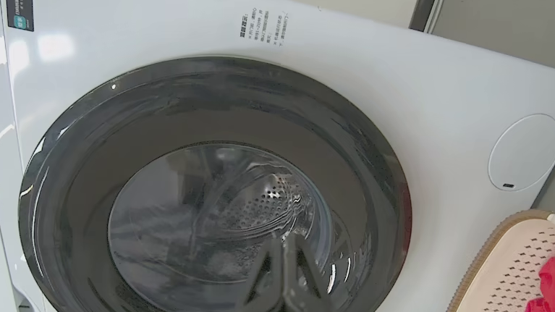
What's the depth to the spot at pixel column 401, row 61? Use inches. Around 16.2 inches.
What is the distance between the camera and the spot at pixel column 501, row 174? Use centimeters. Maybe 49.2 centimeters.
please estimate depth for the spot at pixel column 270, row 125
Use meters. Maybe 0.392 meters.
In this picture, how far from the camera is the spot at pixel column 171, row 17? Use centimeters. 37.6 centimeters.
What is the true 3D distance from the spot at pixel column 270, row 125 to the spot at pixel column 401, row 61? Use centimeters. Around 16.9 centimeters.
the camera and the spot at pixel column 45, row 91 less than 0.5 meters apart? Yes.
